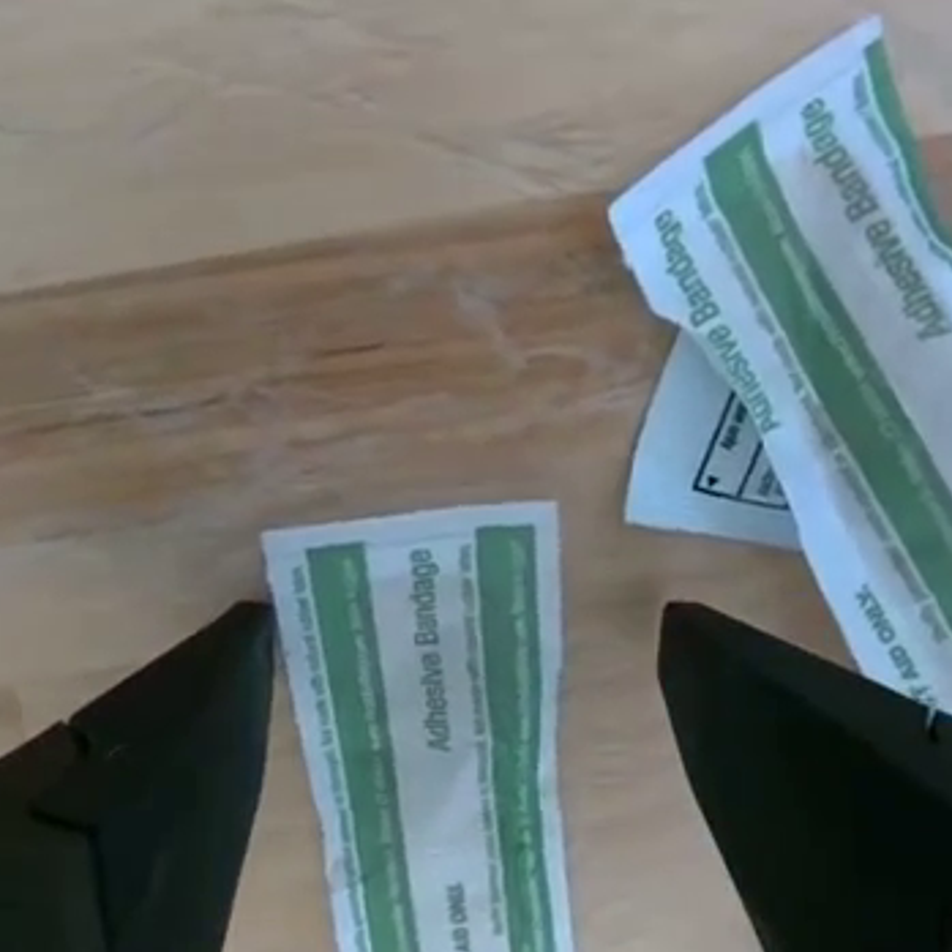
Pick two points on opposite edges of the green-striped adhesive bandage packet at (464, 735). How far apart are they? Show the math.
Physical size ≈ 2.9 cm
Edge pixels: (304, 743), (555, 732)
Apparent size = √((555 − 304)² + (743 − 732)²) = 251 px
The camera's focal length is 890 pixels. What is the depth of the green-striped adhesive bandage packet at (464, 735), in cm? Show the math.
Depth = focal length × physical size / apparent size = 890 × 2.9 / 251 = 10.3 cm
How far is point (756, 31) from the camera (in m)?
0.077
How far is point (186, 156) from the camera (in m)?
0.078
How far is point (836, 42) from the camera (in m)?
0.076
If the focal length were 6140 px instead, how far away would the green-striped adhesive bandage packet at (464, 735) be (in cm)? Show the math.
Depth = focal length × physical size / apparent size = 6140 × 2.9 / 251 = 70.9 cm
